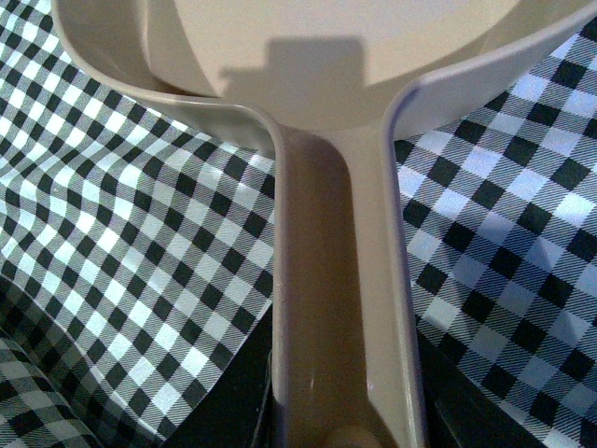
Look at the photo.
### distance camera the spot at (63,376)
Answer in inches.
7.8 inches

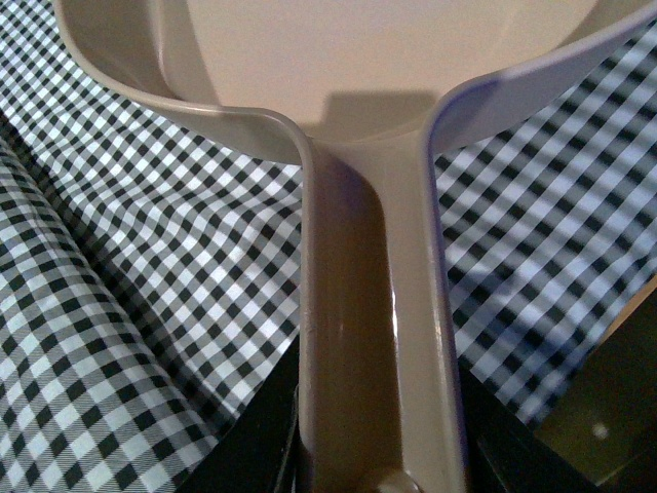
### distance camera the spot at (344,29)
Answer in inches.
7.1 inches

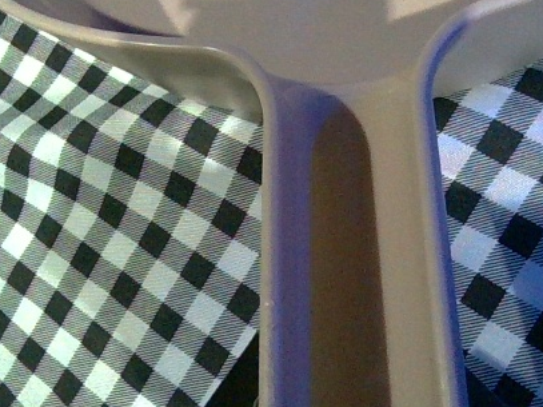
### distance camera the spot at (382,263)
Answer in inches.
3.5 inches

